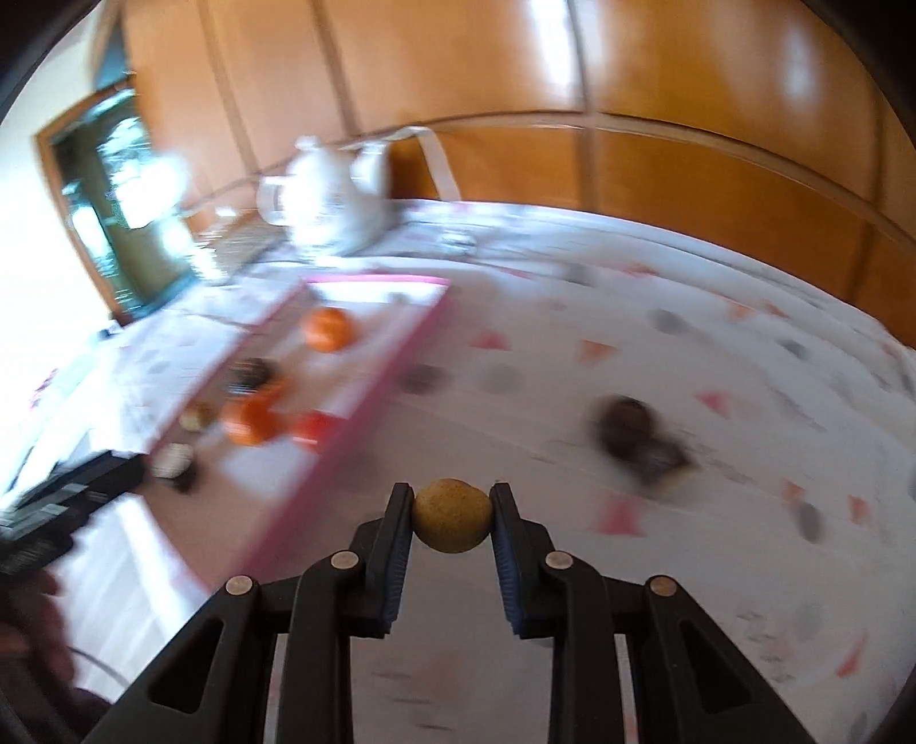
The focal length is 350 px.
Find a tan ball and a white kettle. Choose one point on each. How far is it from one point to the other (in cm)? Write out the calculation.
Tan ball: pixel (453, 515), depth ~ 10.0 cm
White kettle: pixel (329, 200), depth ~ 39.3 cm
Difference in the image plane ~ 33.8 cm
Depth difference = 39.3 - 10.0 = 29.3 cm
Total distance = sqrt(difference in the image plane**2 + depth difference**2) = sqrt(33.8**2 + 29.3**2) = 44.7 cm
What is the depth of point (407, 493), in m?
0.110
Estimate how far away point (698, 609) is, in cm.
5.2
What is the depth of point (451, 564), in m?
0.167
